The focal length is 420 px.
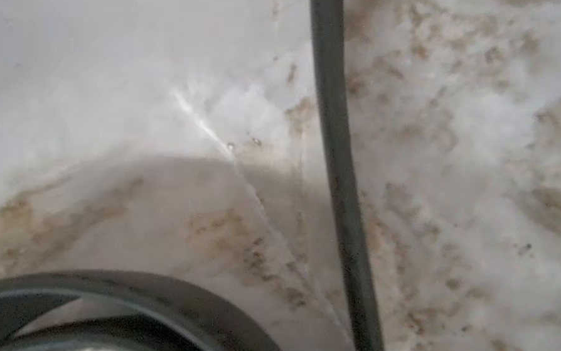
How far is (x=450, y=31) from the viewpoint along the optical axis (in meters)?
0.104

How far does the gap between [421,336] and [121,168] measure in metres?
0.086

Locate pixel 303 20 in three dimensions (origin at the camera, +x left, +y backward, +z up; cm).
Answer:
(-0.6, -11.2, 3.5)

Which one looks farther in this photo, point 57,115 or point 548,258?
point 57,115

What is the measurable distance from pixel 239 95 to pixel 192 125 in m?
0.014

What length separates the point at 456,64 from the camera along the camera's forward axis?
0.102 metres

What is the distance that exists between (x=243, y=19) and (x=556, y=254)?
0.304 feet

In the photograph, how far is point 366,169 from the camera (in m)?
0.102

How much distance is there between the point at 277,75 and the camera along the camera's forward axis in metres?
0.111

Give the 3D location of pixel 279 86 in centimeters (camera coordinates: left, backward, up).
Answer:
(0.0, -11.1, 2.0)

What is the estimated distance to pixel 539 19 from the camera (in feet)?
0.327

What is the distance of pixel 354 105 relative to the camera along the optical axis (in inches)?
4.16

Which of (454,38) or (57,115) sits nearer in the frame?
(454,38)

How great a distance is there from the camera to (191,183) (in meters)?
0.112

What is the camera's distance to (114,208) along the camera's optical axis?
0.115 m

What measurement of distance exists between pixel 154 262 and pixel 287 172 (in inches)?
1.60

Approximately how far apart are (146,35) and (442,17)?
0.075 metres

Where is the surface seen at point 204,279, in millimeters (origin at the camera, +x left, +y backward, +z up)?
(19, -106, -25)

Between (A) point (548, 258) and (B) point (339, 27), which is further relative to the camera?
(B) point (339, 27)

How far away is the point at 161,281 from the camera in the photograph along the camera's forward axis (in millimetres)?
105

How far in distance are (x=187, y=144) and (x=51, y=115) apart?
40 millimetres
